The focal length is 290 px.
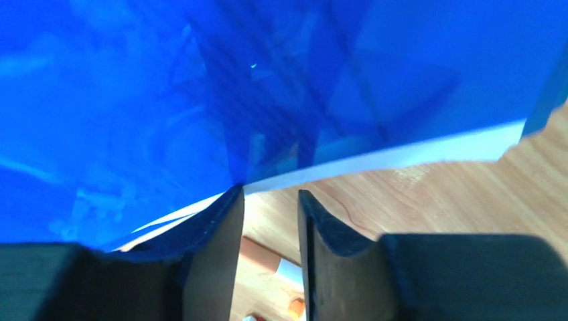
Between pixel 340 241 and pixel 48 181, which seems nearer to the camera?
pixel 340 241

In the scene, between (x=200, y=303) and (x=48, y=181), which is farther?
(x=48, y=181)

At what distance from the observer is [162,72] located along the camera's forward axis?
0.138m

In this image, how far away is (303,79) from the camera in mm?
139

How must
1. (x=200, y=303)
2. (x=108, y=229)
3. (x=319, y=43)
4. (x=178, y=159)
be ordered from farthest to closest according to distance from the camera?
(x=108, y=229)
(x=178, y=159)
(x=319, y=43)
(x=200, y=303)

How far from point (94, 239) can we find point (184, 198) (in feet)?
0.228

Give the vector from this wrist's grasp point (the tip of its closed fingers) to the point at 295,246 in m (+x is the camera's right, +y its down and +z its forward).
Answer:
(0.015, 0.039, 0.038)

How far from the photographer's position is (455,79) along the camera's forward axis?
14.5 centimetres

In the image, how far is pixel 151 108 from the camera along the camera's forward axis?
146 mm

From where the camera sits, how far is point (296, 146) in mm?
148

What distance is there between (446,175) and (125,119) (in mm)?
179

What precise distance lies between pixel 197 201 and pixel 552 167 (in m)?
0.199

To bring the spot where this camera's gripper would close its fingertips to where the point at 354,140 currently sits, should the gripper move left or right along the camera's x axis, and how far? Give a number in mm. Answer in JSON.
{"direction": "right", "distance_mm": 44}

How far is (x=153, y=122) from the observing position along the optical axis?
0.148 meters

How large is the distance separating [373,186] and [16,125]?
0.641ft

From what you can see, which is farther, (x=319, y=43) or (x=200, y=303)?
(x=319, y=43)

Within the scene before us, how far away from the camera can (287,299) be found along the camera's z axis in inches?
8.01

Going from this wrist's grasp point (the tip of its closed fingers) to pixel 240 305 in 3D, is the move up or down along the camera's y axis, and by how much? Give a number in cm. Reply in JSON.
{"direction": "down", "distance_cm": 9.0}

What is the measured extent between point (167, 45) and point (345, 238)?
116mm

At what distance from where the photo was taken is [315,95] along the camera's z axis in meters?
0.142

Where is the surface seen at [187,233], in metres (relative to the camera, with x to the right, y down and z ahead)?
(-0.028, 0.022, 0.085)

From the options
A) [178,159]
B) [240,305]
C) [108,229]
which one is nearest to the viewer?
[178,159]

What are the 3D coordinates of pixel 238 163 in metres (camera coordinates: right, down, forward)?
(-0.022, 0.002, 0.153)

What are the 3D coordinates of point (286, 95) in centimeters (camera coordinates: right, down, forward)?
(0.3, -3.1, 14.1)

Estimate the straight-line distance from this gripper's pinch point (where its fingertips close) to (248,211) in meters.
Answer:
0.039

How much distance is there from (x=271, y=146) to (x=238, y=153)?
0.018 m

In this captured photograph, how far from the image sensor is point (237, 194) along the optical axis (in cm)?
13.1
